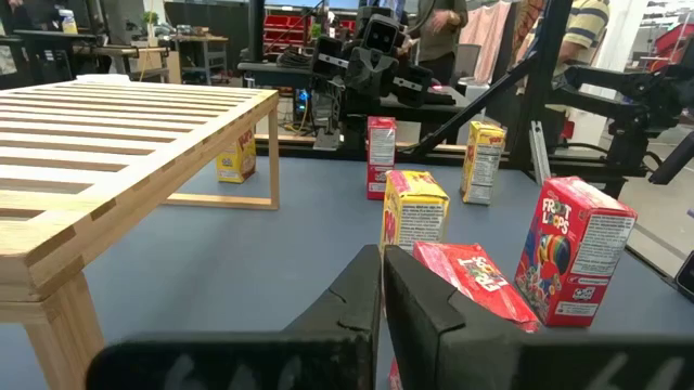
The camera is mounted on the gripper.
If the wooden rack at pixel <106, 144> moves to the left, does it get farther from the gripper? Return JSON.
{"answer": true}
Tell me whether the wooden rack at pixel <106, 144> needs to go down or up in the image to reach the red box at pixel <581, 225>. Return JSON.
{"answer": "down"}
in this photo, which way does the wooden rack at pixel <106, 144> have to slide to end up at the red box at pixel <581, 225>: right or left? Return JSON.
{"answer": "right"}
